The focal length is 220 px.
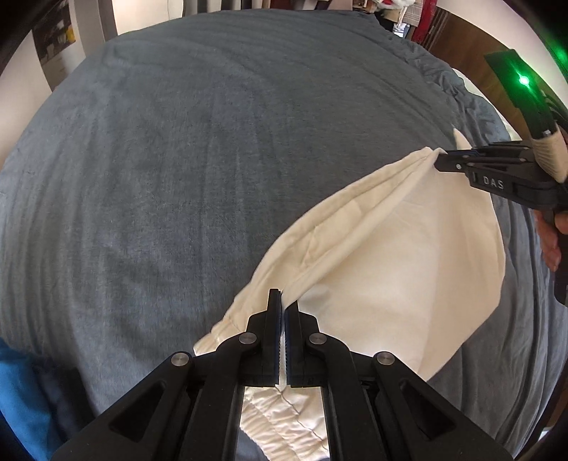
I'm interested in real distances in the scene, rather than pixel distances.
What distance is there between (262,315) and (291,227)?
0.304 feet

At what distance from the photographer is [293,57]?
0.329 metres

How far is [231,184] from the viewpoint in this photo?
193 mm

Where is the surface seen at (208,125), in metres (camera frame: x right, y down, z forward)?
(-0.085, -0.135, 0.220)

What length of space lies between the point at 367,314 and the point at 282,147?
183 millimetres

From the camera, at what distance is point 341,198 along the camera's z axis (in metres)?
0.195

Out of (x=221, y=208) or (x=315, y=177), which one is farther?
(x=315, y=177)

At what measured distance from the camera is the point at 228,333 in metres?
0.141

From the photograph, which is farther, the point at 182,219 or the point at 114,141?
the point at 114,141

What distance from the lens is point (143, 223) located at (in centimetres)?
16.8

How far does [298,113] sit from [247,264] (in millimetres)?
204

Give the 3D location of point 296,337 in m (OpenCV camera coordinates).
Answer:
(0.006, 0.039, 0.083)

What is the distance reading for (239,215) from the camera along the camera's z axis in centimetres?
18.2

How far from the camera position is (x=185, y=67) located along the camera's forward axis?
284 millimetres

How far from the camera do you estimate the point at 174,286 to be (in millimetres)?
153

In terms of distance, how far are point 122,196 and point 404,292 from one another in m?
0.287

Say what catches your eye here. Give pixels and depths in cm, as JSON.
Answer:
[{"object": "pants", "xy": [372, 269], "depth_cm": 17.1}]

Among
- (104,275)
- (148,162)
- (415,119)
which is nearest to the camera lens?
(104,275)
